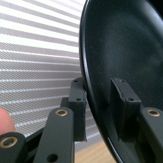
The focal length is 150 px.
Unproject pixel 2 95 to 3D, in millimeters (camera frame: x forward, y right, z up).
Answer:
(158, -84, -15)

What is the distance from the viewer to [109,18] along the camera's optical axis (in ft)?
0.536

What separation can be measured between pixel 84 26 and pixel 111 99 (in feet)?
0.184

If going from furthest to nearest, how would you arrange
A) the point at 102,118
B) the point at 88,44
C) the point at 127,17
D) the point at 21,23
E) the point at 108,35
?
the point at 21,23 → the point at 127,17 → the point at 108,35 → the point at 88,44 → the point at 102,118

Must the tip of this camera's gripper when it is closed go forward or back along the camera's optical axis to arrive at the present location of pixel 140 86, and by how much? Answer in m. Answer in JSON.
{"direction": "forward", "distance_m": 0.059}

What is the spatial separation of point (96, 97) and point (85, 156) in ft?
0.449

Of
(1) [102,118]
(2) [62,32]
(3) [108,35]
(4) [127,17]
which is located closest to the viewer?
(1) [102,118]

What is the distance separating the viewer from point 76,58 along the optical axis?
25.7cm

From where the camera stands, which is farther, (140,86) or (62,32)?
(62,32)

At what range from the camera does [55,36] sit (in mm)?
243

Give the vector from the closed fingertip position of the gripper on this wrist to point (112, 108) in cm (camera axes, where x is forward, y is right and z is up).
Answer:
(-1.5, 0.8, -1.1)

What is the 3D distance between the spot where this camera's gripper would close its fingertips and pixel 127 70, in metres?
0.072

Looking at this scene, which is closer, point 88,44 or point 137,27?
point 88,44

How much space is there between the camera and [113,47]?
16.3 cm

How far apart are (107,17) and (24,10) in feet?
0.435

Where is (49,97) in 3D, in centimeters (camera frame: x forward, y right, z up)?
(19.4, -4.1, -2.1)

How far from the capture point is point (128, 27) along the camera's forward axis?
0.185m

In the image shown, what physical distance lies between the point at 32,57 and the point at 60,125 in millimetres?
157

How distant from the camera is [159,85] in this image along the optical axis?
0.622 feet

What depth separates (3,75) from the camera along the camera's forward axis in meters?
0.166

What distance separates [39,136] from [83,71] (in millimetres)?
45

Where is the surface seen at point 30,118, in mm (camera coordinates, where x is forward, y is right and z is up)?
(168, -58, -42)

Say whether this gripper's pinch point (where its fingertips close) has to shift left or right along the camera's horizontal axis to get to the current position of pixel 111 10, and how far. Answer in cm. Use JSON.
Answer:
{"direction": "right", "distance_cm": 2.2}

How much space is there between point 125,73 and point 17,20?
0.537ft

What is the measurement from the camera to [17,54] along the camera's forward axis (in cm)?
18.6

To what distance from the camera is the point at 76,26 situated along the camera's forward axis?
29.2 cm

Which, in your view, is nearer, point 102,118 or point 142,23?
point 102,118
